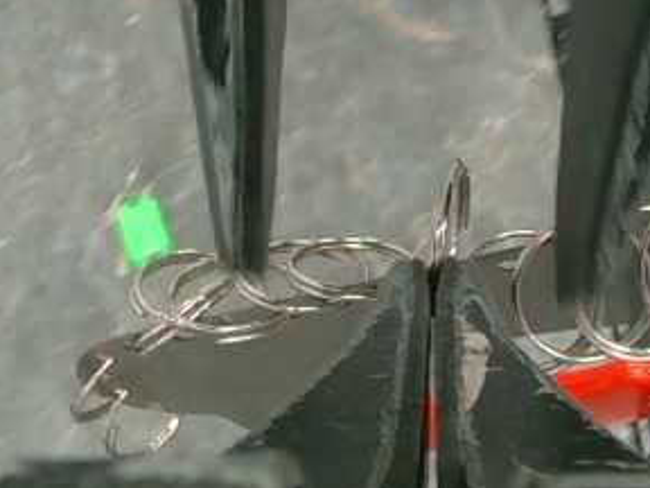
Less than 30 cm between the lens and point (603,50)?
yes
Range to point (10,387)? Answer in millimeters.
approx. 533 mm
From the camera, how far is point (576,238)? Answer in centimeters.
approx. 12.3 cm
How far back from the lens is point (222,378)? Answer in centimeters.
approx. 17.6 cm
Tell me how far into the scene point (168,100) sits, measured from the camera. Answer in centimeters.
approx. 60.9 cm
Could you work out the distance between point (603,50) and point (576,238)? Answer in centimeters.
approx. 2.4 cm
